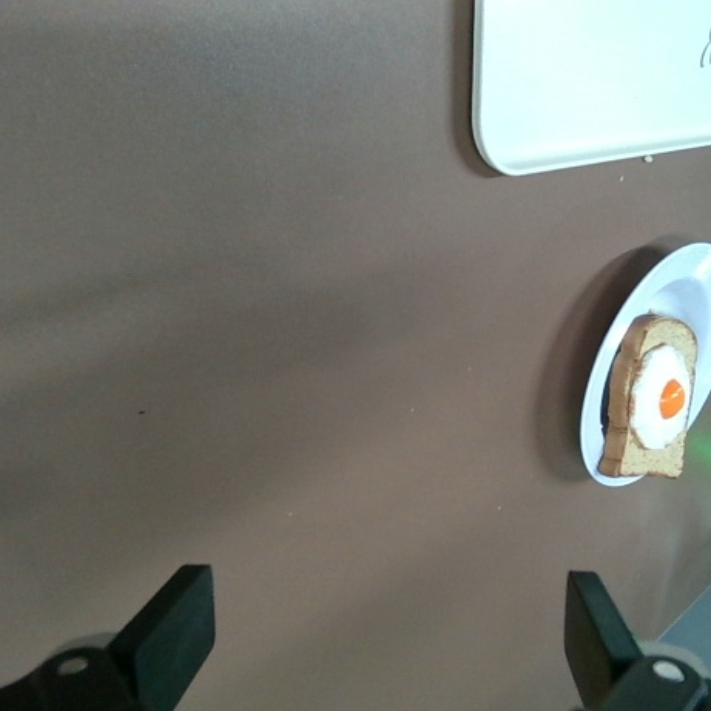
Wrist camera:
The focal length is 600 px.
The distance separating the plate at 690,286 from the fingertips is 437 mm.
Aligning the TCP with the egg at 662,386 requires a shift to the right.
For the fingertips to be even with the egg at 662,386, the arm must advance 339 mm.
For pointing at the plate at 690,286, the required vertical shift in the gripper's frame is up.
